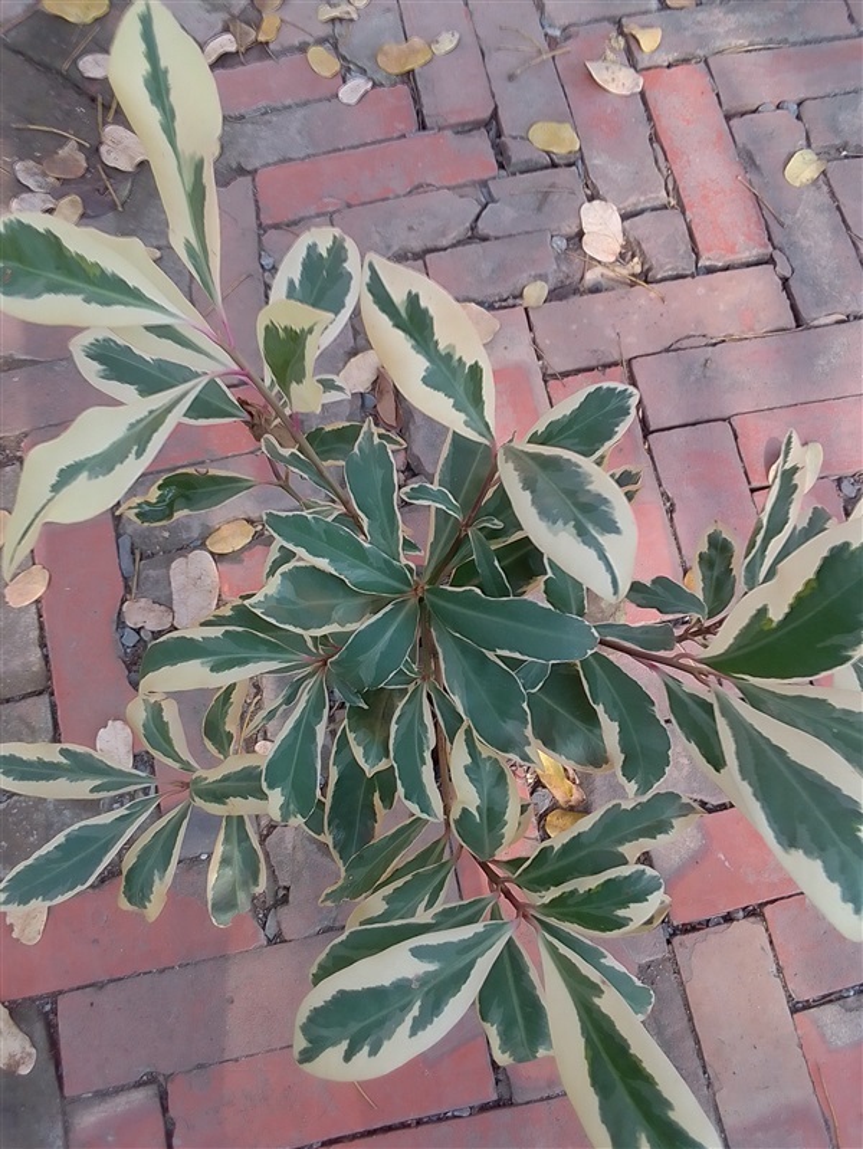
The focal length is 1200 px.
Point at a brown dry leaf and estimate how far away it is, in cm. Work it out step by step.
Pixel: (193, 588)
Edge pixels: (189, 626), (199, 551)
Apparent size = sqrt((199 - 189)**2 + (626 - 551)**2) = 76 px
True size ~ 5.5 cm
Depth = focal length * true size / apparent size = 1200 * 5.5 / 76 = 86.8 cm
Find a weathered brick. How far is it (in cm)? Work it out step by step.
Pixel: (659, 317)
Edge pixels: (538, 340), (783, 296)
Apparent size = sqrt((783 - 538)**2 + (340 - 296)**2) = 249 px
True size ~ 19.2 cm
Depth = focal length * true size / apparent size = 1200 * 19.2 / 249 = 92.5 cm
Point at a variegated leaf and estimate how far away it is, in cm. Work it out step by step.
Pixel: (394, 1003)
Edge pixels: (297, 1060), (512, 928)
Apparent size = sqrt((512 - 297)**2 + (1060 - 928)**2) = 252 px
True size ~ 11.0 cm
Depth = focal length * true size / apparent size = 1200 * 11.0 / 252 = 52.4 cm
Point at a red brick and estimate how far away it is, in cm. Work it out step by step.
Pixel: (181, 1015)
Edge pixels: (61, 1050), (322, 946)
Apparent size = sqrt((322 - 61)**2 + (1050 - 946)**2) = 281 px
True size ~ 18.9 cm
Depth = focal length * true size / apparent size = 1200 * 18.9 / 281 = 80.7 cm
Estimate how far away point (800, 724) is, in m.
0.522
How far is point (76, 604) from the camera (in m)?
0.877
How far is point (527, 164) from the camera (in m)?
0.963
